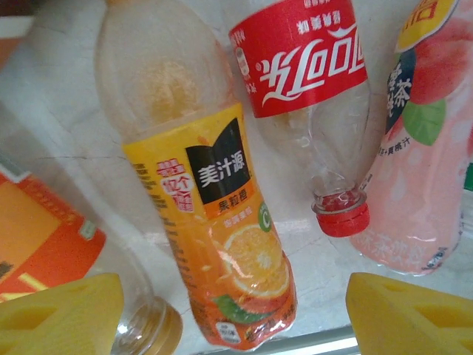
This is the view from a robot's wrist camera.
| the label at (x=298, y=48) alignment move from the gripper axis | 2.8cm to the right / 6.8cm up |
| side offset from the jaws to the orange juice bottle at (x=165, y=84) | 2.8cm to the left |
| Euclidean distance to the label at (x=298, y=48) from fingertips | 10.0cm |
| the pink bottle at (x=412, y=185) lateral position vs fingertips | 10.3cm to the right |
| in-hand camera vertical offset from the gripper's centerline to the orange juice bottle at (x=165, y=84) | 5.5cm up |
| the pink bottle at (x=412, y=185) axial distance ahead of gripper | 7.9cm |
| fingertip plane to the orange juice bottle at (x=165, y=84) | 5.4cm |
